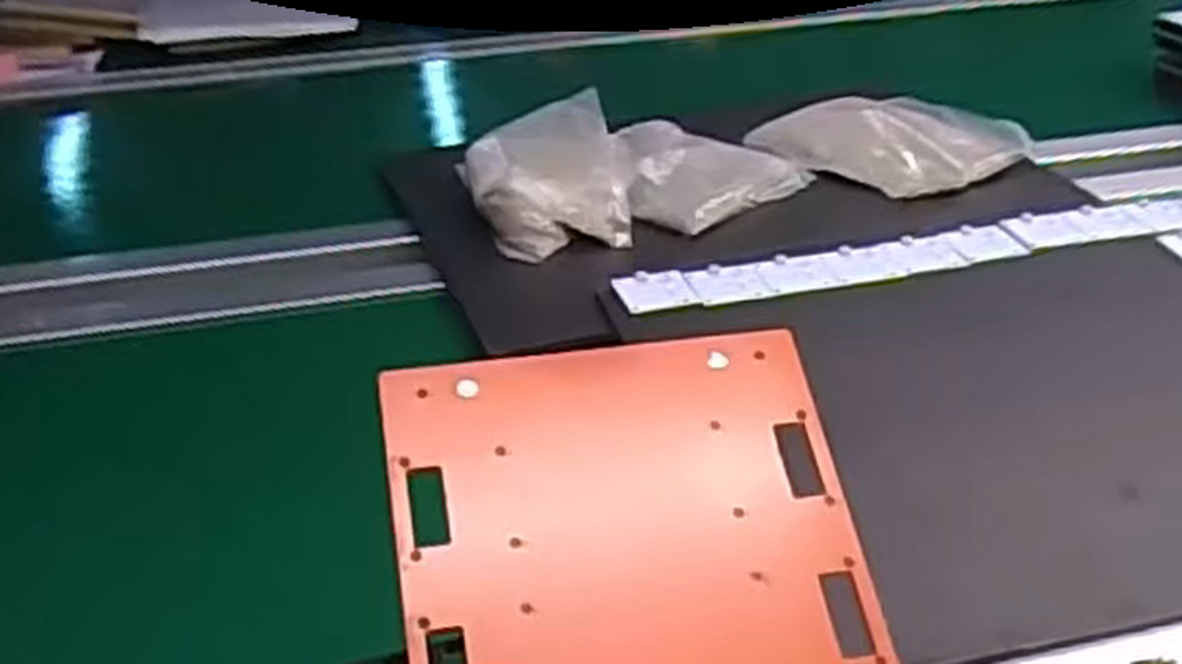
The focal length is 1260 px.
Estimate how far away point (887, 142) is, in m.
0.989
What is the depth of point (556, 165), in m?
0.921
